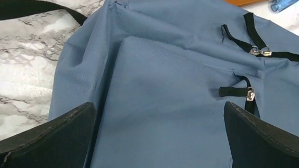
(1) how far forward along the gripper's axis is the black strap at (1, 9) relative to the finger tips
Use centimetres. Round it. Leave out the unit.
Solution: 15
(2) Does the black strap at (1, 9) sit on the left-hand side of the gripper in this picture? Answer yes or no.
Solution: Yes.
